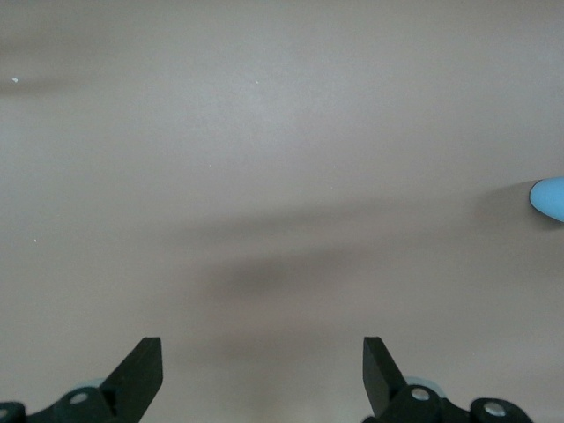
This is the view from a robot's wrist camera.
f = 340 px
the spot at pixel 533,239 z-depth:
0.582 meters
Euclidean distance the spot at pixel 533,239 to the spot at pixel 224,75:
0.580 meters
greater camera distance (the spot at pixel 224,75, the spot at pixel 290,333):
the spot at pixel 290,333
the spot at pixel 332,183 observed depth:
0.549 meters
the spot at pixel 13,258 depth estimate:
0.556 meters
